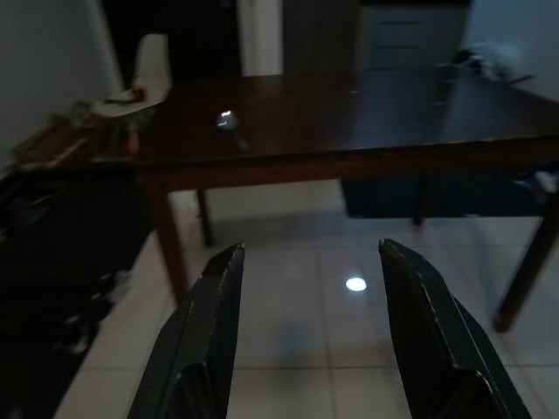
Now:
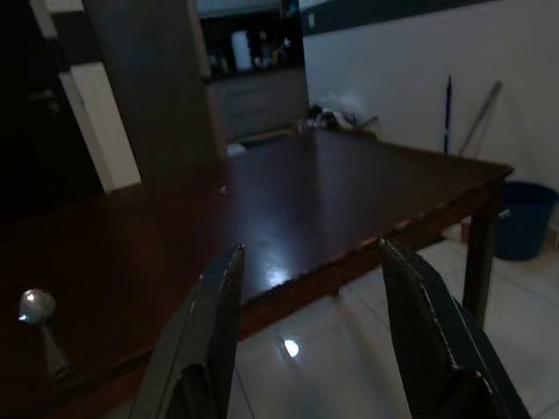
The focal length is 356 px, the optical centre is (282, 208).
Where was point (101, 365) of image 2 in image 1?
[269, 153]
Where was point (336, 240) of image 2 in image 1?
[443, 135]
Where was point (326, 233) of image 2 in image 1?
[436, 129]
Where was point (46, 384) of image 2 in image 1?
[239, 152]
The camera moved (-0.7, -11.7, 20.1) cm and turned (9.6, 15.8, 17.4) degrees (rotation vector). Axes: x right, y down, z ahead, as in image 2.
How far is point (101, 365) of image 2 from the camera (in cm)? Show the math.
In image 1: (269, 153)
Lens distortion: small
With the camera's turn undone = (269, 153) rotated by (-9.6, -15.8, -17.4) degrees = (161, 233)
Parallax in y = 233 - 365 = -132 px
Pixels from centre = 233 - 208 = 25 px
Depth = (focal length * move down - pixels from centre * move ahead) / parallax = (356 * (-11.7) - 25 * 20.1) / (-132) = (-4165.2 - 502.5) / (-132) = -4667.7 / (-132) = 35.4 cm
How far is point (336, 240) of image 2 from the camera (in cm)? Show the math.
In image 1: (443, 135)
Lens distortion: small
With the camera's turn undone = (443, 135) rotated by (-9.6, -15.8, -17.4) degrees = (317, 172)
Parallax in y = 172 - 240 = -68 px
Pixels from centre = 172 - 208 = -36 px
Depth = (focal length * move down - pixels from centre * move ahead) / parallax = (356 * (-11.7) - (-36) * 20.1) / (-68) = (-4165.2 - (-723.6)) / (-68) = -3441.6 / (-68) = 50.6 cm
